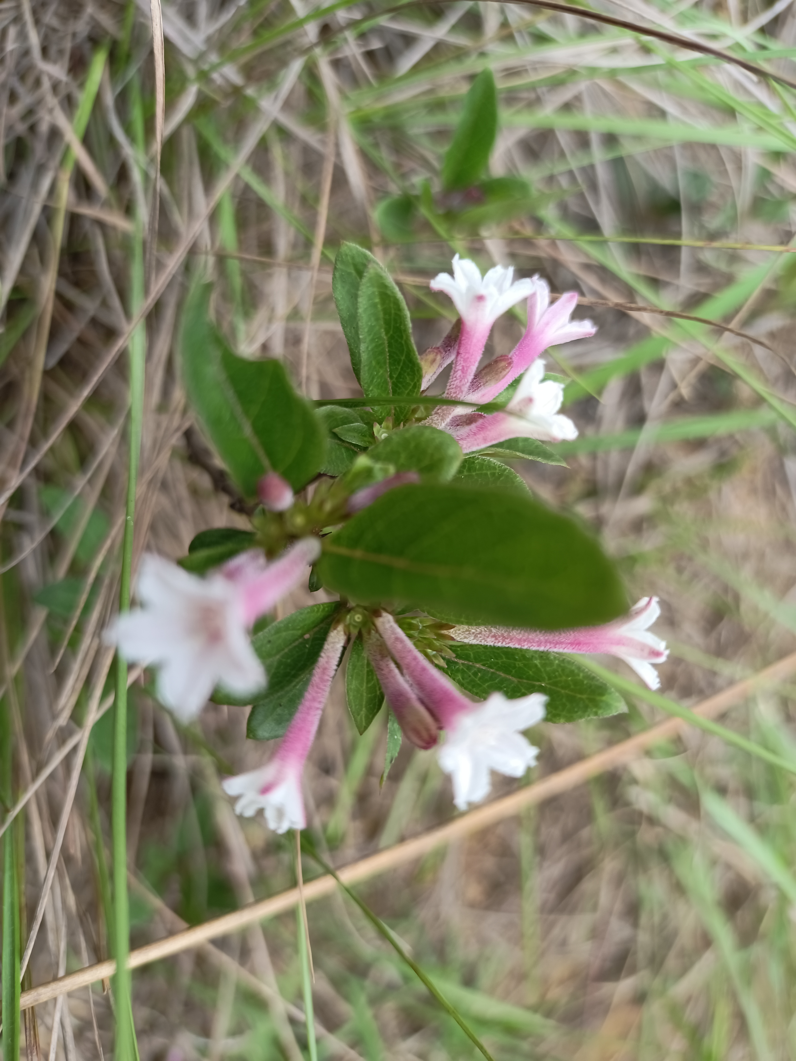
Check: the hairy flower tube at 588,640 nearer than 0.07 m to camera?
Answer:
no
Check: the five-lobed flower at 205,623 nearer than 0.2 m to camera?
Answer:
yes
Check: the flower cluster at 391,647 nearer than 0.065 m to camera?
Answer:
no
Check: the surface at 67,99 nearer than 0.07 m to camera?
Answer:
no
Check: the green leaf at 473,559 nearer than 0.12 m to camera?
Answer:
yes
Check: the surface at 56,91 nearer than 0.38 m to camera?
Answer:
yes
